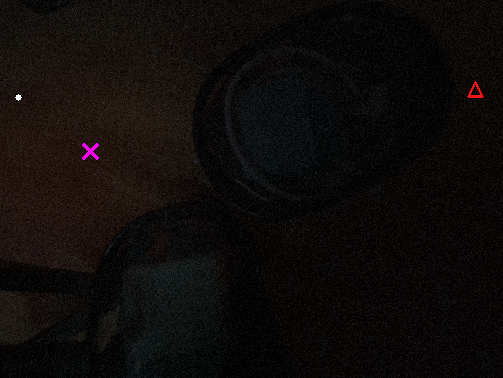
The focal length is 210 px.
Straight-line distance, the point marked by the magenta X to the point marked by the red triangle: 23 centimetres.
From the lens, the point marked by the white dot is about 17 centimetres away.
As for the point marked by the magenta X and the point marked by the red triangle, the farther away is the point marked by the magenta X.
